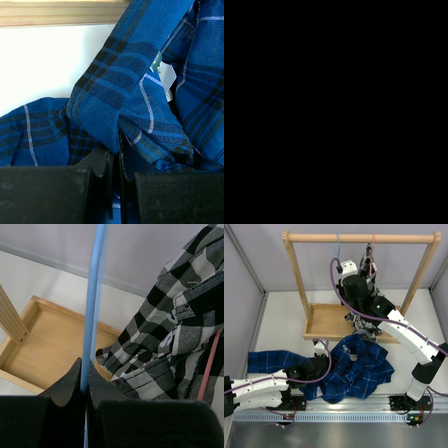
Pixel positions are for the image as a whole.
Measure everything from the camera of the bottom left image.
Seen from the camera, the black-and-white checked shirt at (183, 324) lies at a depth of 18.2 centimeters.
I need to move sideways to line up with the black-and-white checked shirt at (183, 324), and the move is 9.8 centimeters right.
